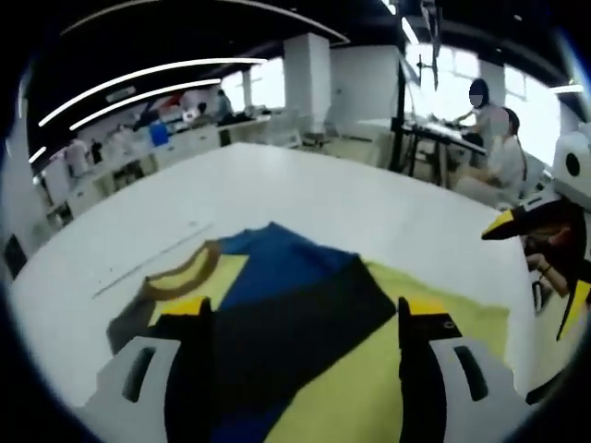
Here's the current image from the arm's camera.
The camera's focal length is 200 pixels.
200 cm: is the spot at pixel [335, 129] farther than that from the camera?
yes
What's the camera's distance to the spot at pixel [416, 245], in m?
It's roughly 0.262 m from the lens.
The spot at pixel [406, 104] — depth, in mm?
Maybe 582 mm.
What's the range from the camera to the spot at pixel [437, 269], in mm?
About 218 mm.
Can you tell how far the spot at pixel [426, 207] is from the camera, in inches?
That's 13.9 in.
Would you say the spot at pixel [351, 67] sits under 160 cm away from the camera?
no
